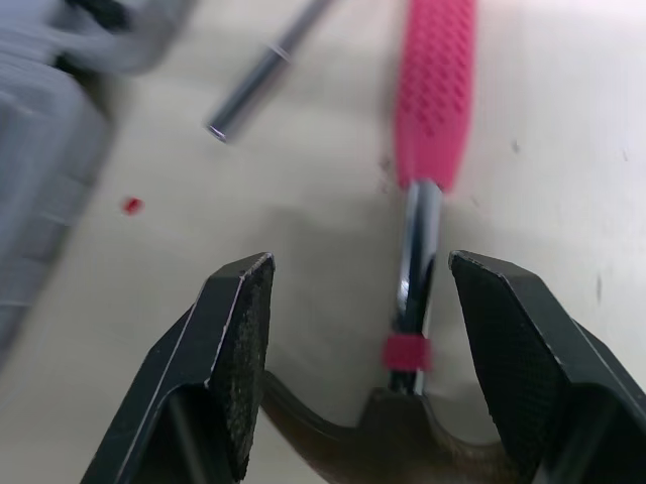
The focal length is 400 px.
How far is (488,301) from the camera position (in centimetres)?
8.2

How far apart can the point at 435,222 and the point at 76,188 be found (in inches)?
4.17

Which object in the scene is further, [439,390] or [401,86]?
[401,86]

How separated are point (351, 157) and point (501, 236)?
0.048 metres

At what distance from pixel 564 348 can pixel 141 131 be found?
12.8cm

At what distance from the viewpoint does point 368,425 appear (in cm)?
9.5

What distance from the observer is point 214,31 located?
134mm

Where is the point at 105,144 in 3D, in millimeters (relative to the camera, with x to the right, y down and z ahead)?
(-71, -31, 129)

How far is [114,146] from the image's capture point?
0.420 ft

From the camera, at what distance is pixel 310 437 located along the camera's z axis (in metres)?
0.095

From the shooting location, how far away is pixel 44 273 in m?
0.117

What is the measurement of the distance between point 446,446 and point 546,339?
0.140 feet

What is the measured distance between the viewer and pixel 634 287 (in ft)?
0.329

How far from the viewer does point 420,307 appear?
0.098 m

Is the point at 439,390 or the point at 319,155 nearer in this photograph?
the point at 439,390

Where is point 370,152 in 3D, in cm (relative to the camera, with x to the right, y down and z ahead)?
(1.5, -2.7, 12.0)

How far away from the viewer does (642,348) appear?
0.096 meters

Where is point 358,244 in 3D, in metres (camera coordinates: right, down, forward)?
(0.010, 0.001, 0.112)

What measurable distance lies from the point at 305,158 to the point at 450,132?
43mm
